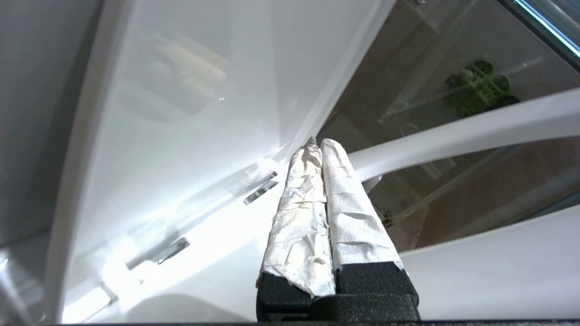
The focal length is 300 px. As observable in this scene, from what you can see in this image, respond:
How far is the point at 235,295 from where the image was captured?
1.080 ft

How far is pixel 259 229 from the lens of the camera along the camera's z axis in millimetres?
408

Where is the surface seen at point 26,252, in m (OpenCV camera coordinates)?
(-0.238, 0.078, 0.267)

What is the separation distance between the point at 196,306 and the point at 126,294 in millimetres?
68

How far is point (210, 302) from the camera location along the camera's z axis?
31.1 centimetres

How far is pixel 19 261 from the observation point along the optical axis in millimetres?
265

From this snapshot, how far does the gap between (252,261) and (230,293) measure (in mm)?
51

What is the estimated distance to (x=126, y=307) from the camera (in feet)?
0.889

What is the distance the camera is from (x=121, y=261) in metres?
0.298

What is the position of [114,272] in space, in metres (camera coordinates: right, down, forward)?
(-0.170, 0.104, 0.289)

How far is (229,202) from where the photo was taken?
16.26 inches

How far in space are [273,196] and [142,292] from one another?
22.6 cm

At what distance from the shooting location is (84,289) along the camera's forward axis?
10.55 inches
